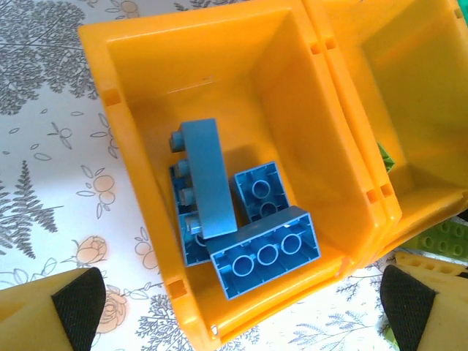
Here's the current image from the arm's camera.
Q: Looking at the blue lego located at (276, 244), how wide is it?
A: 3 cm
Q: How far does the green lego located at (446, 239) lie from the point of view of this shot?
A: 24 cm
Q: Work out how far the blue lego located at (276, 244) is from the camera's viewpoint.
A: 17 cm
Q: At what distance from the camera does the blue brick located at (259, 186) appear?
A: 20 cm
